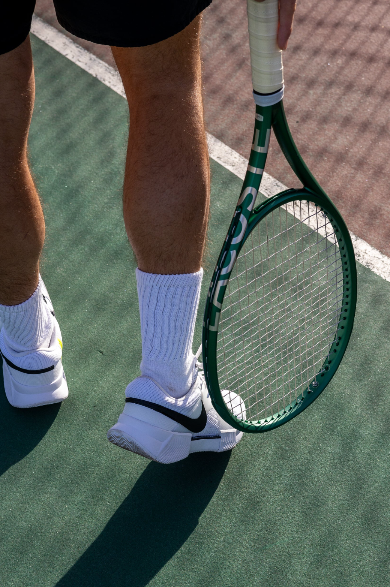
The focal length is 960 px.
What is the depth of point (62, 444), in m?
1.580
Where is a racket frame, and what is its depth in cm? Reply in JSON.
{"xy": [233, 253], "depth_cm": 127.6}
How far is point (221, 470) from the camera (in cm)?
154.1
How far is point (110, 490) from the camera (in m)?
1.519
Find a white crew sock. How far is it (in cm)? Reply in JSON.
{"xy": [168, 327], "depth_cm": 135.4}
